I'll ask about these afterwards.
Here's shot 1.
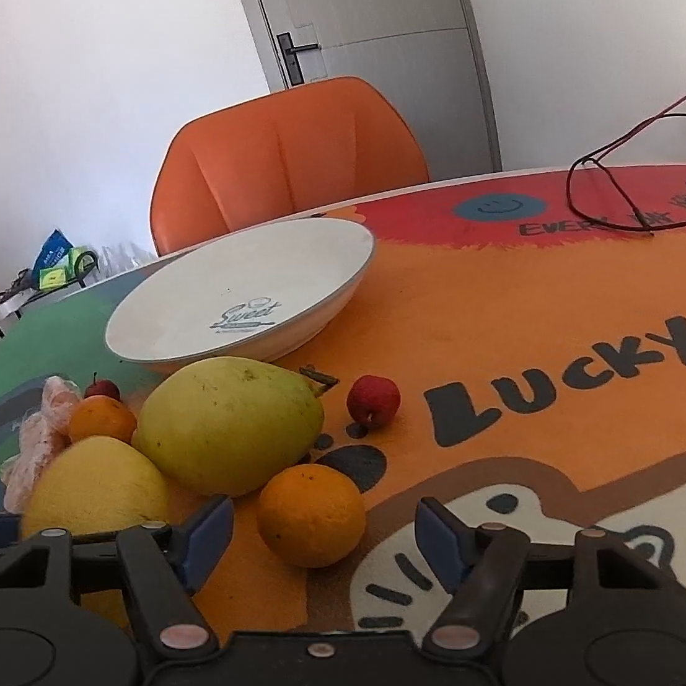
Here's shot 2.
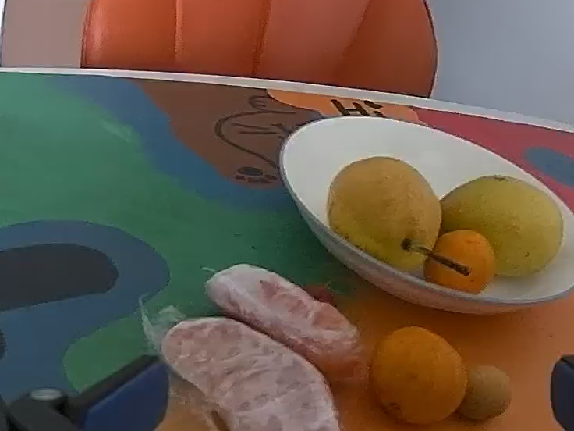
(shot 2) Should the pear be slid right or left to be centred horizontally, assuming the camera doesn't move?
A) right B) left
B
